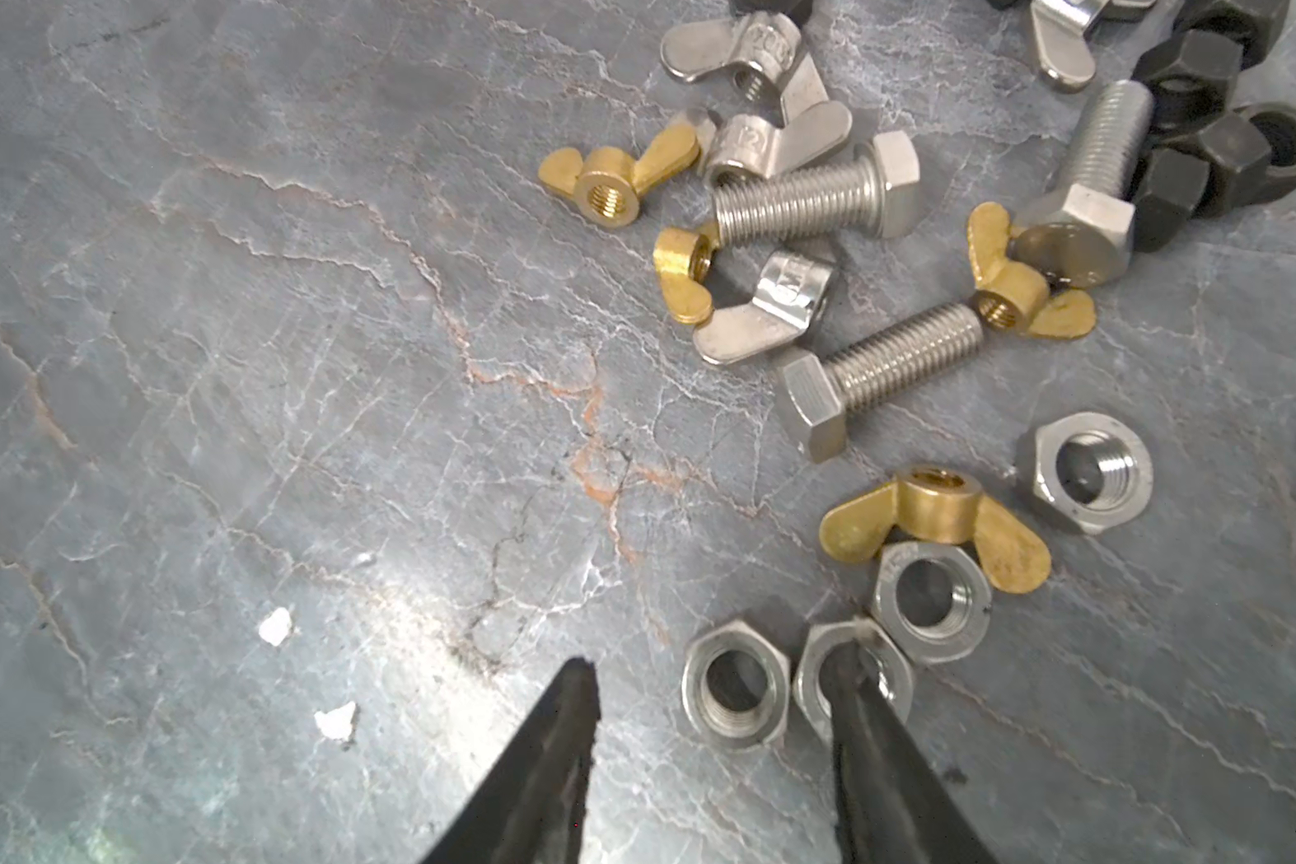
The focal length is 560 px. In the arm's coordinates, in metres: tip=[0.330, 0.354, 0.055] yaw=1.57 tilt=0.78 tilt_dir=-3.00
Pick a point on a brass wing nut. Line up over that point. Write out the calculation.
Brass wing nut: at (928, 501)
Going straight down, the gripper lands at: (718, 657)
Error right in the picture ≈ 0.046 m
Error up in the picture ≈ 0.031 m
Picture right, in the arm's axes = (cos(yaw), sin(yaw)) = (cos(1.57), sin(1.57)) = (0.001, 1.000)
Picture up, in the arm's axes = (-sin(yaw), cos(yaw)) = (-1.000, 0.001)
Move = error right × picture right + error up × picture up = 0.046 × (0.001, 1.000) + 0.031 × (-1.000, 0.001) = (-0.031, 0.046) m
New position = tip + move = (0.330, 0.354) + (-0.031, 0.046) = (0.299, 0.400) m
Distance to move = √((-0.031)² + 0.046²) = 0.055 m
Already lined up (within 0.02 m)? 0.055 ≥ 0.02, so no
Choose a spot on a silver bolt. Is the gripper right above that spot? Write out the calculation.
Silver bolt: at (868, 192)
Going straight down, the gripper lands at: (718, 657)
Error right in the picture ≈ 0.039 m
Error up in the picture ≈ 0.102 m
Picture right, in the arm's axes = (cos(yaw), sin(yaw)) = (cos(1.57), sin(1.57)) = (0.001, 1.000)
Picture up, in the arm's axes = (-sin(yaw), cos(yaw)) = (-1.000, 0.001)
Move = error right × picture right + error up × picture up = 0.039 × (0.001, 1.000) + 0.102 × (-1.000, 0.001) = (-0.102, 0.039) m
New position = tip + move = (0.330, 0.354) + (-0.102, 0.039) = (0.228, 0.393) m
Distance to move = √((-0.102)² + 0.039²) = 0.109 m
Lined up (within 0.02 m)? 0.109 ≥ 0.02, so no
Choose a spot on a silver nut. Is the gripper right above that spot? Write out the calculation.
Silver nut: at (1088, 490)
Going straight down, the gripper lands at: (718, 657)
Error right in the picture ≈ 0.088 m
Error up in the picture ≈ 0.034 m
Picture right, in the arm's axes = (cos(yaw), sin(yaw)) = (cos(1.57), sin(1.57)) = (0.001, 1.000)
Picture up, in the arm's axes = (-sin(yaw), cos(yaw)) = (-1.000, 0.001)
Move = error right × picture right + error up × picture up = 0.088 × (0.001, 1.000) + 0.034 × (-1.000, 0.001) = (-0.034, 0.088) m
New position = tip + move = (0.330, 0.354) + (-0.034, 0.088) = (0.296, 0.442) m
Distance to move = √((-0.034)² + 0.088²) = 0.094 m
Lined up (within 0.02 m)? 0.094 ≥ 0.02, so no
